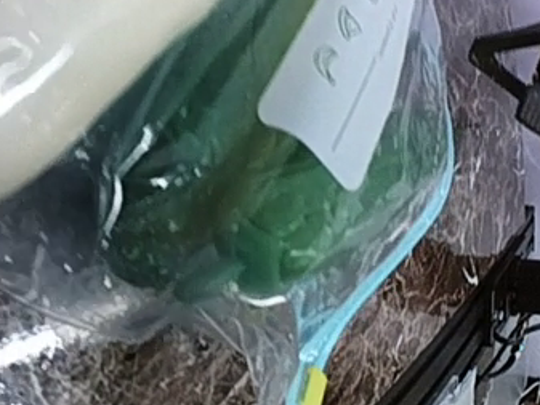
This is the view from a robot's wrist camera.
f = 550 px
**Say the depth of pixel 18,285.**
About 5.2 in.

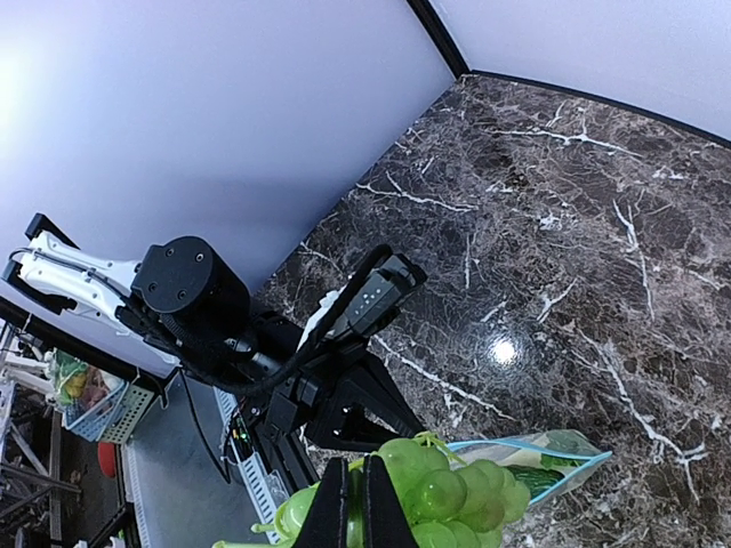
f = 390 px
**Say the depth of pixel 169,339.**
About 11.4 in.

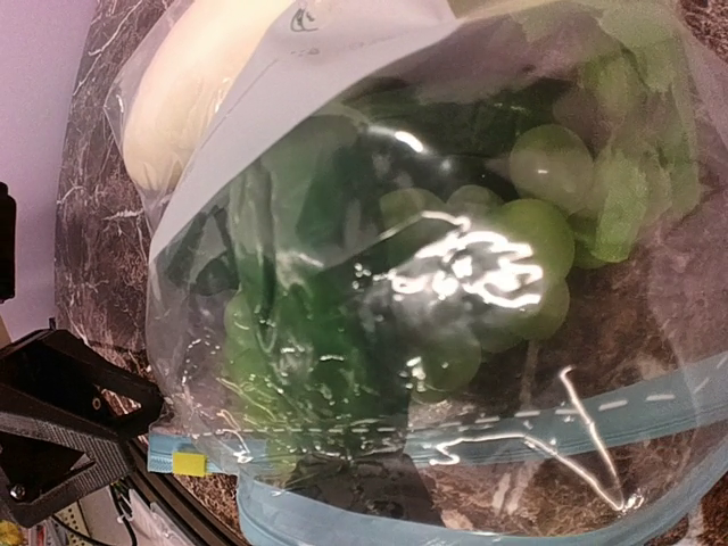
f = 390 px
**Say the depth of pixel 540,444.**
About 4.0 in.

